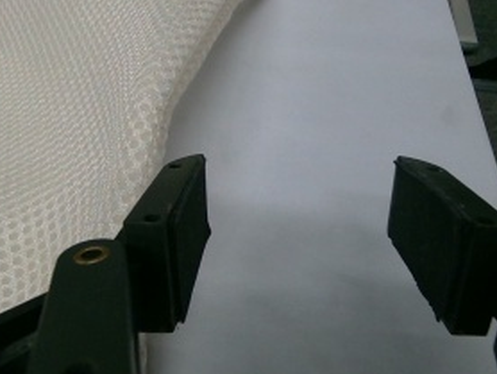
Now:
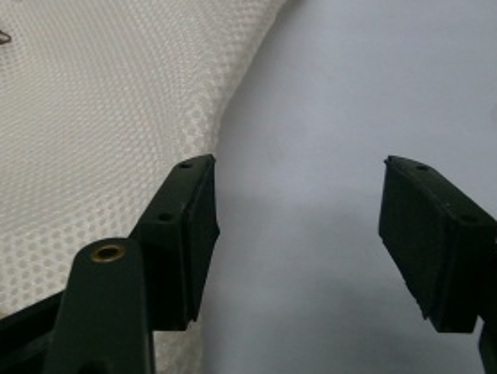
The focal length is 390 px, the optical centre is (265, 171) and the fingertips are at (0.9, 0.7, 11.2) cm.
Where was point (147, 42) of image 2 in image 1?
[95, 33]
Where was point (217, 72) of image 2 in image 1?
[168, 65]
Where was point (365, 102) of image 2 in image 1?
[323, 103]
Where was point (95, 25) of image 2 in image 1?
[40, 15]
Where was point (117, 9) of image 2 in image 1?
out of view
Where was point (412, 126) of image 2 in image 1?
[369, 127]
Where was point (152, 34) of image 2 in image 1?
[101, 26]
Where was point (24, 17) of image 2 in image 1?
out of view
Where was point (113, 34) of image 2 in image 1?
[59, 25]
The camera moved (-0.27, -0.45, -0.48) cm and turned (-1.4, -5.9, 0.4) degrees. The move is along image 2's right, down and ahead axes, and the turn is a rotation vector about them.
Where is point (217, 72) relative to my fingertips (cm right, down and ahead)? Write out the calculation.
Same point in image 1: (168, 65)
Lens distortion: small
Corrected for the turn = (168, 65) rotated by (1.4, 5.9, -0.4) degrees = (208, 57)
Disparity in y = 57 − 72 = -15 px
Pixels from centre = 57 − 171 = -114 px
Depth = (focal length × move down − pixels from centre × move ahead) ÷ disparity = (390 × (-0.45) − (-114) × (-0.48)) ÷ (-15) = (-175.5 − 54.72) ÷ (-15) = -230.22 ÷ (-15) = 15.3 cm
Right of the camera = (x − centre x) × depth ÷ focal length = (217 − 265) × 15.3 ÷ 390 = -1.9 cm
Down from the camera = (y − centre y) × depth ÷ focal length = (72 − 171) × 15.3 ÷ 390 = -3.9 cm
Offset = (right, down, depth) − fingertips = (-1.9, -3.9, 15.3) − (0.9, 0.7, 11.2) = (-2.8, -4.6, 4.1) cm
Between the fingers? no
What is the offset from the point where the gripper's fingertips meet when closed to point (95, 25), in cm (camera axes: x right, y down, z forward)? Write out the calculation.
Same point in image 1: (40, 15)
Lens distortion: small, but the point shifts too little to triangulate reliably
Estimated depth ≈ 21.8 cm
Right of the camera = (x − centre x) × depth ÷ focal length = (95 − 265) × 21.8 ÷ 390 = -9.5 cm
Down from the camera = (y − centre y) × depth ÷ focal length = (25 − 171) × 21.8 ÷ 390 = -8.2 cm
Offset = (right, down, depth) − fingertips = (-9.5, -8.2, 21.8) − (0.9, 0.7, 11.2) = (-10.4, -8.9, 10.6) cm
Between the fingers? no
